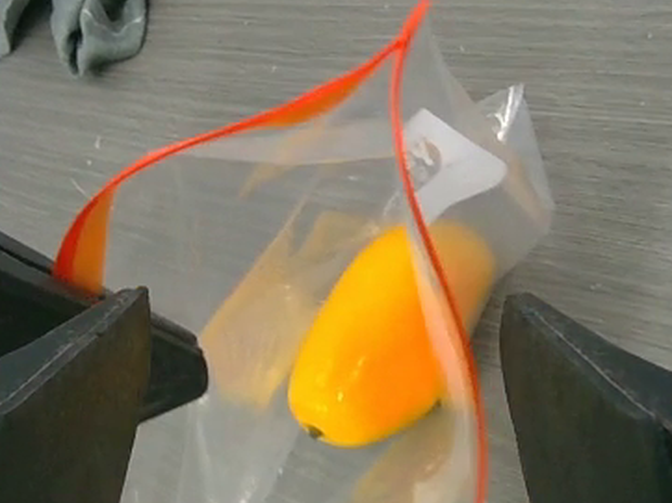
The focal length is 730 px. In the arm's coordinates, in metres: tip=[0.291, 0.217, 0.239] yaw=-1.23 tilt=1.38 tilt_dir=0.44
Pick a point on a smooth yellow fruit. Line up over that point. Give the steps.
Smooth yellow fruit: pixel (366, 379)
Spot straight below the gripper: (563, 465)
Offset right in the picture ≈ -0.066 m
Offset up in the picture ≈ 0.032 m
Picture right, in the arm's axes = (cos(yaw), sin(yaw)) = (cos(-1.23), sin(-1.23)) = (0.334, -0.942)
Picture up, in the arm's axes = (-sin(yaw), cos(yaw)) = (0.942, 0.334)
Move = offset right × picture right + offset up × picture up = -0.066 × (0.334, -0.942) + 0.032 × (0.942, 0.334) = (0.008, 0.073) m
Goal = tip + move = (0.291, 0.217) + (0.008, 0.073) = (0.299, 0.290) m
Length of the move = √(0.008² + 0.073²) = 0.073 m
Lined up before the move (within 0.02 m)? 0.073 ≥ 0.02, so no
